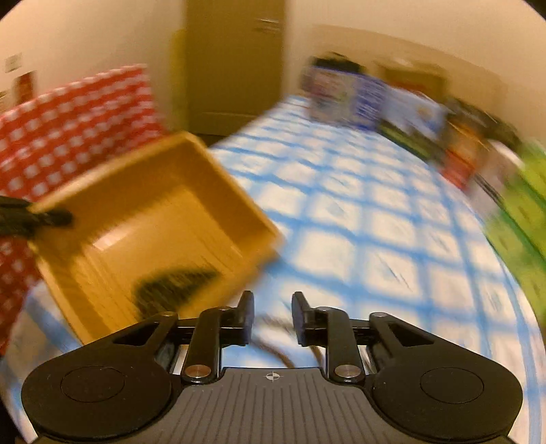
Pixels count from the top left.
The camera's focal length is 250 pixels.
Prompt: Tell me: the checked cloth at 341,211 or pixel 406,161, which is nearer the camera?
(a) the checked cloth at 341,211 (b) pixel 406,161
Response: a

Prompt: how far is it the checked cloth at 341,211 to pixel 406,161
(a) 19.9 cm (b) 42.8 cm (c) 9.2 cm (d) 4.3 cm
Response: b

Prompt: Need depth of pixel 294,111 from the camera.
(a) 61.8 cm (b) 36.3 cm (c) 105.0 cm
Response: c

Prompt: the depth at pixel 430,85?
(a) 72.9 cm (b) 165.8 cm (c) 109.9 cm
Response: c

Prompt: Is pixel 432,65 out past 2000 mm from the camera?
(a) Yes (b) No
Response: b

